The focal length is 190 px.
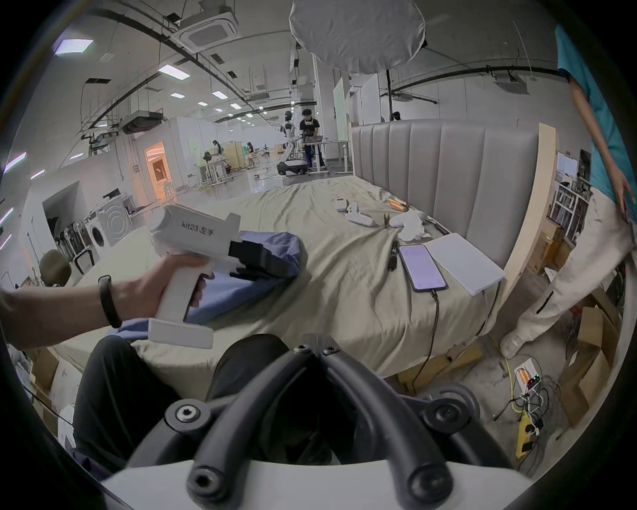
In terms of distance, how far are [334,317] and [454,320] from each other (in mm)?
251

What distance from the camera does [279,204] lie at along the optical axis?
2.826 ft

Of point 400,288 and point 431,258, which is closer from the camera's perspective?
point 400,288

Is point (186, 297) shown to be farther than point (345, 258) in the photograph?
No

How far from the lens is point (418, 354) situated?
313 mm

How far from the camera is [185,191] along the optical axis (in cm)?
539.7

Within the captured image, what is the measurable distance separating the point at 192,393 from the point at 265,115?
26.670 ft

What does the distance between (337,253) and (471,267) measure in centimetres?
34.8

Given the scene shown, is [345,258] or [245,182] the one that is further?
[245,182]

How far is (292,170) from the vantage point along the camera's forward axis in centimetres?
393.9

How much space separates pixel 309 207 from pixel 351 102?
4.05 meters

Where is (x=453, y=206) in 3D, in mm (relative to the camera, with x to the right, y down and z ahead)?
(411, -150, 468)

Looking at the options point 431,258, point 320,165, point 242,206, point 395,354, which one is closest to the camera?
point 395,354

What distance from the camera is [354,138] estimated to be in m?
1.04

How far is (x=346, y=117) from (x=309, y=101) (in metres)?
3.98

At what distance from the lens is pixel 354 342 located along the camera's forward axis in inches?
11.02

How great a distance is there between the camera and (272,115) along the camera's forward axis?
5.83 m

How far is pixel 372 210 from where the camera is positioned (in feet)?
2.27

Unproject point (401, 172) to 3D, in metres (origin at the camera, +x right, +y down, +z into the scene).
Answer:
(0.345, -0.343, 0.690)

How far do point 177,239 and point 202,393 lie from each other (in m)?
0.32

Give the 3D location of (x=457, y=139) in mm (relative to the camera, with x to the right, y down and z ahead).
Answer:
(392, -326, 369)

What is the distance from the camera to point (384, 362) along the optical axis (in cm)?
30.0

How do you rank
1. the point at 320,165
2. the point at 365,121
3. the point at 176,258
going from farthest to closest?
the point at 320,165 → the point at 365,121 → the point at 176,258
